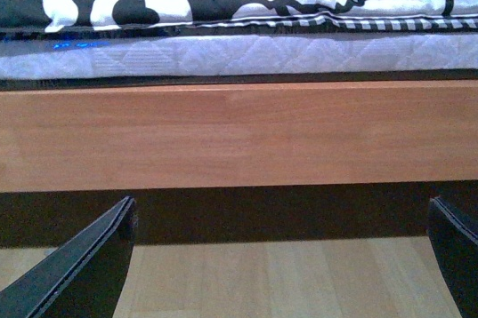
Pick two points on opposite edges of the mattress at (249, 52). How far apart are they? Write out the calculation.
Physical size ≈ 5.0 cm
Opposite edges: (249, 35), (250, 74)
Size in pixels = sqrt((250 - 249)^2 + (74 - 35)^2) = 39 px
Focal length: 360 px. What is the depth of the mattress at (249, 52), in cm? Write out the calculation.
Depth = focal length * physical size / size in pixels = 360 * 5.0 / 39 = 46.2 cm
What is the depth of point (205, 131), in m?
0.478
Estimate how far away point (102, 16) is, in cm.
42.3
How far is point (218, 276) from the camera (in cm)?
68.3
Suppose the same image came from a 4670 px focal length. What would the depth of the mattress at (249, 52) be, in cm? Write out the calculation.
Depth = focal length * physical size / size in pixels = 4670 * 5.0 / 39 = 598.7 cm
